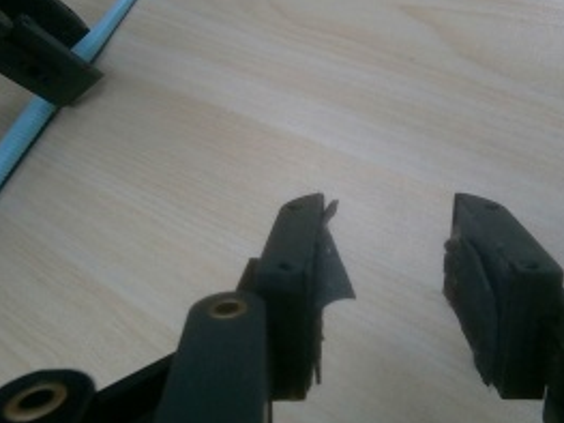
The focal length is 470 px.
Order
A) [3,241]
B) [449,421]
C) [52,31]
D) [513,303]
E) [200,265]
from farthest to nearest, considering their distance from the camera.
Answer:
[52,31] → [3,241] → [200,265] → [449,421] → [513,303]

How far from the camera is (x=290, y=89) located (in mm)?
188

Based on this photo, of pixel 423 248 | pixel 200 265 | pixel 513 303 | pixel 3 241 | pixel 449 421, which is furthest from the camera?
pixel 3 241

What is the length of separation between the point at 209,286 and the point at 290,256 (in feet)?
0.308

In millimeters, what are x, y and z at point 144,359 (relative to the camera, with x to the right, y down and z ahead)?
(-45, 49, 164)

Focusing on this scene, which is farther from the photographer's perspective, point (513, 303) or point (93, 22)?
point (93, 22)

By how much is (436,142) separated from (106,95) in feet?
0.505

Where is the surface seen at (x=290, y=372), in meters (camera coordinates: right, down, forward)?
(0.002, 0.026, 0.076)

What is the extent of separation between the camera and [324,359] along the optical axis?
14.1 cm

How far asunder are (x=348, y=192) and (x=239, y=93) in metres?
0.069

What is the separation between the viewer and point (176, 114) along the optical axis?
20.5cm

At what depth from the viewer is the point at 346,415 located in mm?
133

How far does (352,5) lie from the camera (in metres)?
0.195

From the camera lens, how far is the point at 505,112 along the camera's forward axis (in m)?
0.150

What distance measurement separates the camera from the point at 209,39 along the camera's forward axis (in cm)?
21.7

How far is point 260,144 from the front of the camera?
182 millimetres

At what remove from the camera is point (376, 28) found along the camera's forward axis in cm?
18.4

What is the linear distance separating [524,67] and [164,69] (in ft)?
0.505

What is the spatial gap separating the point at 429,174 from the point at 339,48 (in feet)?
0.230

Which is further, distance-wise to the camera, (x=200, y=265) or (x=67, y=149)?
(x=67, y=149)

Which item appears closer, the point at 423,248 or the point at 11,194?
the point at 423,248

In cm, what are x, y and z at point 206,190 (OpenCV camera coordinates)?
(-2.8, -0.8, 18.3)
